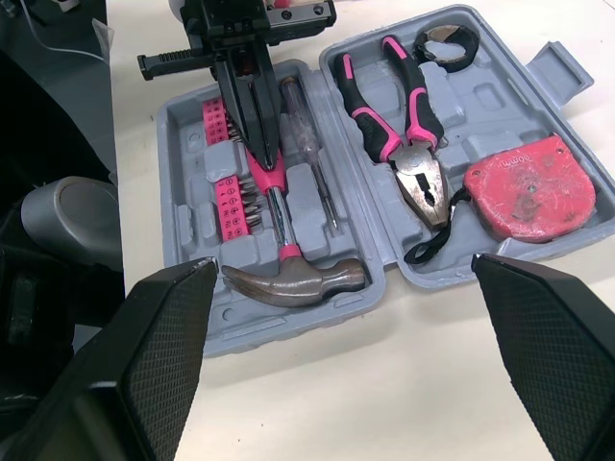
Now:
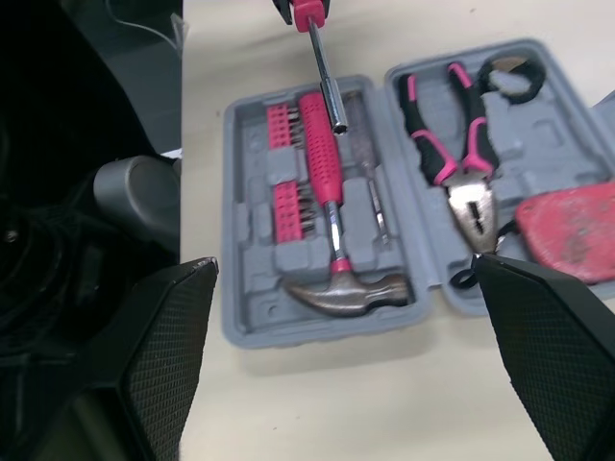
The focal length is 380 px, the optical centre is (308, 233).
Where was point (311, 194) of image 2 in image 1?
[255, 187]
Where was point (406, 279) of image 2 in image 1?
[362, 261]
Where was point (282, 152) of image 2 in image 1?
[220, 147]
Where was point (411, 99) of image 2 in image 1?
[349, 77]
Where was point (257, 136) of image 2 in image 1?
[195, 135]
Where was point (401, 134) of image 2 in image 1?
[341, 115]
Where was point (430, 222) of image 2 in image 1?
[379, 199]
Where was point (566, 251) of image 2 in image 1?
[518, 210]
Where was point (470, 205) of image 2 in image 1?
[418, 177]
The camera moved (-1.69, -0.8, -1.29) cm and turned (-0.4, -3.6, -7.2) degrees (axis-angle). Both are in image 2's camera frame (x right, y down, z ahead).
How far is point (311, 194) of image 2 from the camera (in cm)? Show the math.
Same point in image 1: (255, 187)
Lens distortion: small
Corrected for the turn = (255, 187) rotated by (0.4, 3.6, 7.2) degrees = (285, 180)
Parallax in x = 285 - 311 = -26 px
Pixels from centre = 285 - 308 = -23 px
Depth = (focal length * move right - pixels from centre * move ahead) / parallax = (380 * (-1.69) - (-23) * (-1.29)) / (-26) = (-642.2 - 29.67) / (-26) = -671.87 / (-26) = 25.8 cm
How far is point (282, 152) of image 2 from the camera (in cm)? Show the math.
Same point in image 1: (220, 147)
Lens distortion: small
Corrected for the turn = (220, 147) rotated by (0.4, 3.6, 7.2) degrees = (256, 136)
Parallax in x = 256 - 282 = -26 px
Pixels from centre = 256 - 308 = -52 px
Depth = (focal length * move right - pixels from centre * move ahead) / parallax = (380 * (-1.69) - (-52) * (-1.29)) / (-26) = (-642.2 - 67.08) / (-26) = -709.28 / (-26) = 27.3 cm
